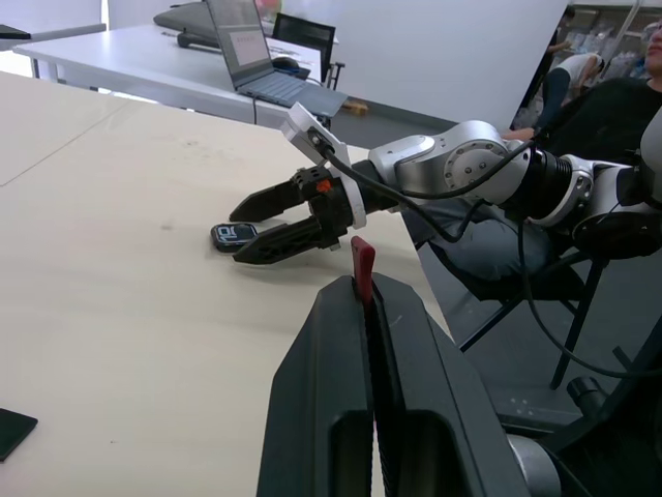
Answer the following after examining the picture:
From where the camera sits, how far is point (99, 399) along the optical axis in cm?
21.4

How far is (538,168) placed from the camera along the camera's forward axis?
34.3cm

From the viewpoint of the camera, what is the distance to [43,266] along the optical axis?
28.7cm

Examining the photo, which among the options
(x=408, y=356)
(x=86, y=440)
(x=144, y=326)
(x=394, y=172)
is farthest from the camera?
(x=394, y=172)

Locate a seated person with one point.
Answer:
(609, 115)

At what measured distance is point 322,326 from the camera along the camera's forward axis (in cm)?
7.3

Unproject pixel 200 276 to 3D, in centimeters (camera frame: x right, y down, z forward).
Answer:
(-9.7, 1.9, 31.5)

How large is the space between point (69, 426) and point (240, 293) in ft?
0.45

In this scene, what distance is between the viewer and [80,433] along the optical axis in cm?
19.8

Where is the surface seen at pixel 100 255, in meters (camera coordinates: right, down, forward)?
(-0.171, 0.002, 0.310)

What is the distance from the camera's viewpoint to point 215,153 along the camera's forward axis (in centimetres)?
53.4

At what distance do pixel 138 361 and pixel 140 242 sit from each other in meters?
0.13

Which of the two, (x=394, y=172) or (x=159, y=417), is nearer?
(x=159, y=417)

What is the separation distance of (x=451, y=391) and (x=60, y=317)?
26.6 centimetres

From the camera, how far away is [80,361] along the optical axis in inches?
9.03

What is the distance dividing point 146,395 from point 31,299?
109mm

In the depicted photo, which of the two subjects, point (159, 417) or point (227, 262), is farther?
point (227, 262)

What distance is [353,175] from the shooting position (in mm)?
323
